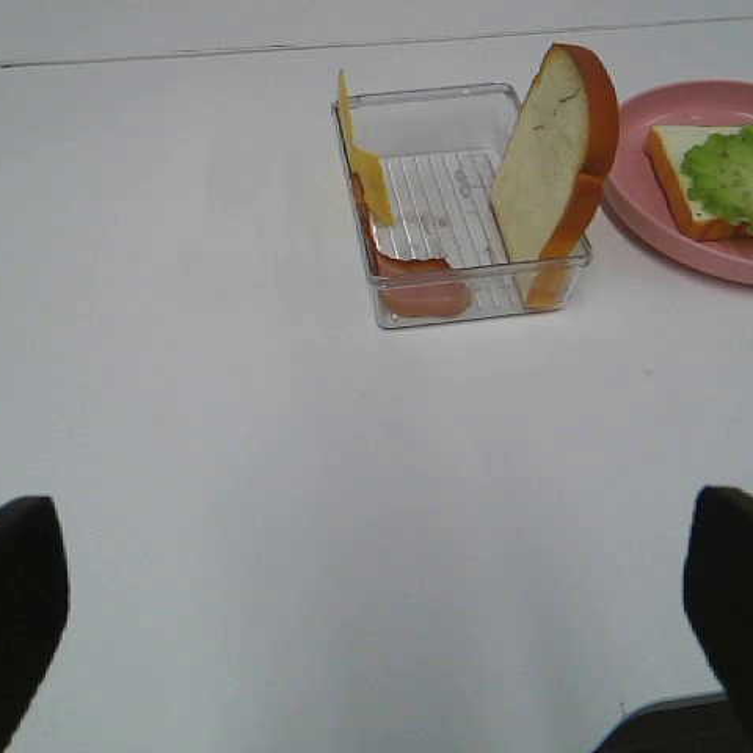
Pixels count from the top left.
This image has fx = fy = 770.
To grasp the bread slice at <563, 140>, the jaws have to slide right.
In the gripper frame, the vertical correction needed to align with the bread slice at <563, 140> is 2.4 cm up.
